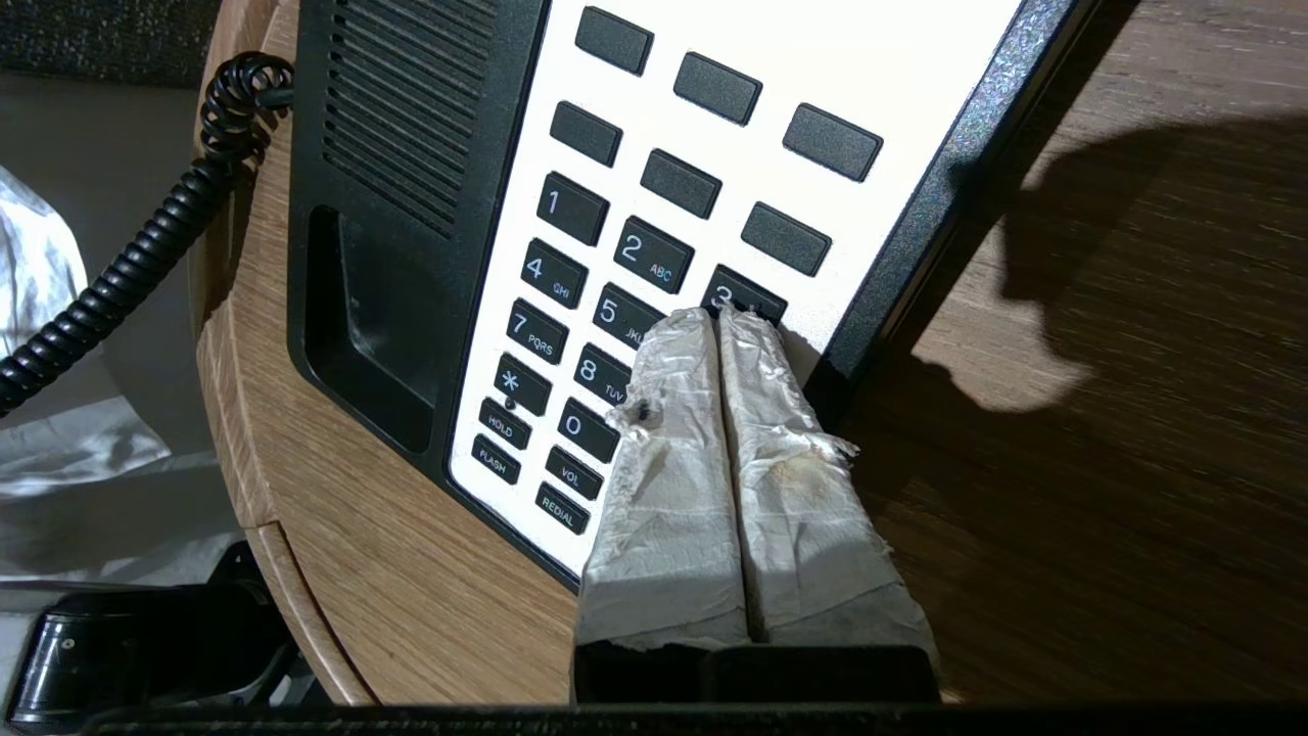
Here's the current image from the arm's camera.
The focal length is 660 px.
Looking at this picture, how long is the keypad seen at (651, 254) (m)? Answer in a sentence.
The length of the keypad seen at (651, 254) is about 0.015 m.
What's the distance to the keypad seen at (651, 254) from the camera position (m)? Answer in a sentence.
The range from the camera to the keypad seen at (651, 254) is 0.126 m.
